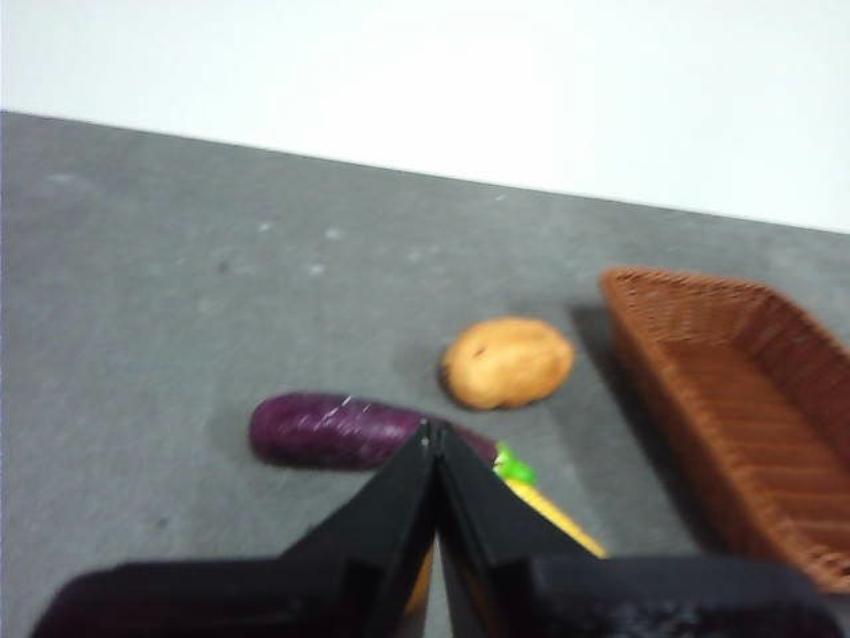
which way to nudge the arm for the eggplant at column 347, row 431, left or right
left
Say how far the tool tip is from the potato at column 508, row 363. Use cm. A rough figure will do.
28 cm
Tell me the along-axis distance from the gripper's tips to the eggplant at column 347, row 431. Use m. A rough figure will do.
0.18 m
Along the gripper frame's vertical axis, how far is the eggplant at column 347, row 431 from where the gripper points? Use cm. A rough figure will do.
down 11 cm
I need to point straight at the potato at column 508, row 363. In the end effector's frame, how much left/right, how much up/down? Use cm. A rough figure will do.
right 5 cm, down 10 cm
